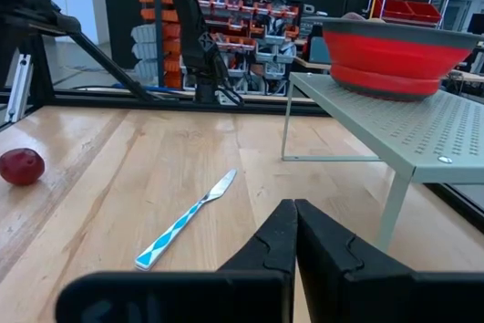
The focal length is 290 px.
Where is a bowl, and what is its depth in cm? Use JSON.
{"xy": [393, 58], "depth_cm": 31.8}
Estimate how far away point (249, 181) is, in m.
0.45
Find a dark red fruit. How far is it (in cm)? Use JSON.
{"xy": [20, 162], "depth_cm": 36.5}
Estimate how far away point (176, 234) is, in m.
0.32
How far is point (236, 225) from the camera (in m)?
0.35
